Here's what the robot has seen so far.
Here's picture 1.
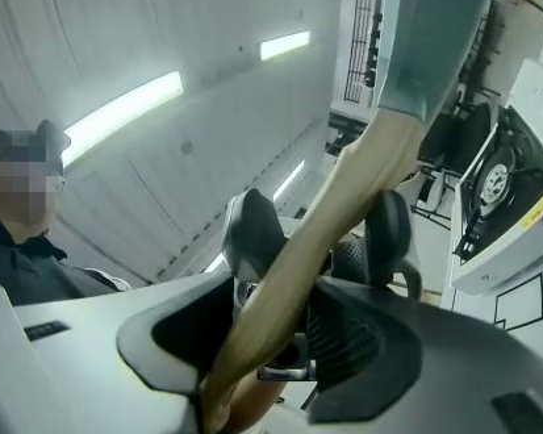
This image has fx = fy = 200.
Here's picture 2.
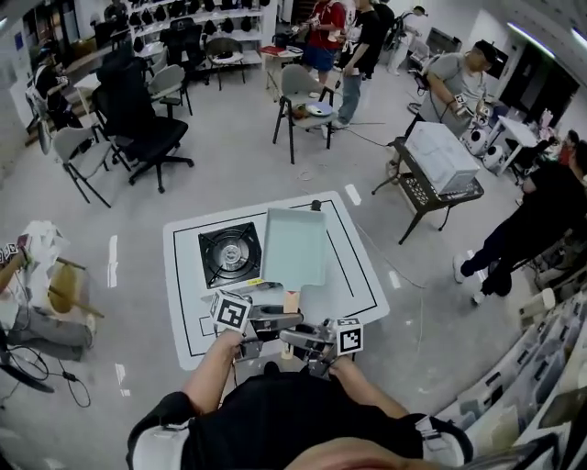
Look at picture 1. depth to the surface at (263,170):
3.6 metres
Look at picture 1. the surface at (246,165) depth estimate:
3.1 metres
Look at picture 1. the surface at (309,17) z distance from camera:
2.3 metres
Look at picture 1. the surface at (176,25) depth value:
1.2 metres
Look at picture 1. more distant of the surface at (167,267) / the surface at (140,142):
the surface at (167,267)
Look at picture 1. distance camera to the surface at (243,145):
2.8 metres
